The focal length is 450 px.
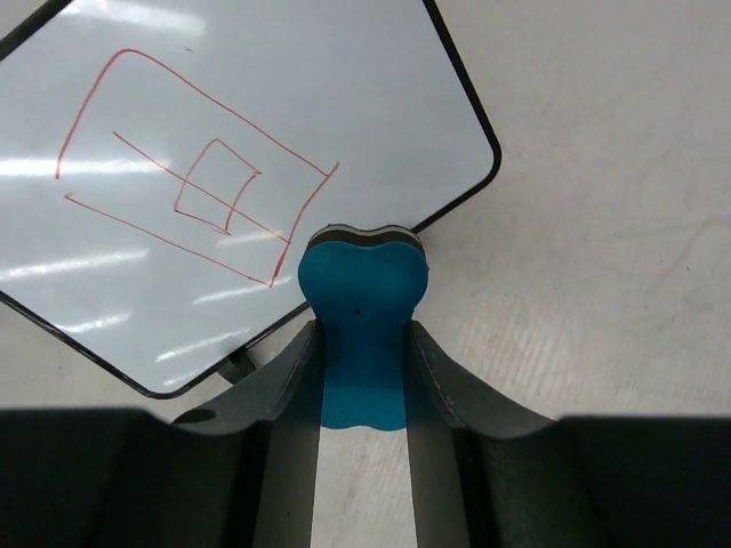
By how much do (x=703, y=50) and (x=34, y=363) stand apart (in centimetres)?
56.7

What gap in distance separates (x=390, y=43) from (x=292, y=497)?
0.792ft

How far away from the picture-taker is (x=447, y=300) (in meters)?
0.326

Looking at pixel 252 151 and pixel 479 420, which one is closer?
pixel 479 420

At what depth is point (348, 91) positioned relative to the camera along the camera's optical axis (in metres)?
0.254

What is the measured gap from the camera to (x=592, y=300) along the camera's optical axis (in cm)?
31.2

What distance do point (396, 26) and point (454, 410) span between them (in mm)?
231

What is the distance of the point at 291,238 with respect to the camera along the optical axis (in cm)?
29.1

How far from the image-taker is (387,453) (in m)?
0.323

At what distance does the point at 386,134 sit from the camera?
0.272m

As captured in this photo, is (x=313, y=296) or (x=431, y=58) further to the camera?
(x=431, y=58)

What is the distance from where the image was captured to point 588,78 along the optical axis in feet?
1.045

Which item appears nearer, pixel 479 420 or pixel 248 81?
pixel 479 420

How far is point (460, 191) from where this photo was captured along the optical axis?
30.2 centimetres

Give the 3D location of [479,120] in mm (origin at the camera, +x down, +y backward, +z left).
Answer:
(-100, -279, -71)

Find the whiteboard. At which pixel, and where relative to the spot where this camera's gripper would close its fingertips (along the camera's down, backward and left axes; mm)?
[229, 150], offset (-92, -105, 78)

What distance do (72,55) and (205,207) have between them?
0.096m

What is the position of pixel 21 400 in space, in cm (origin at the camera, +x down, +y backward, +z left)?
(10.1, -37.2, 29.1)
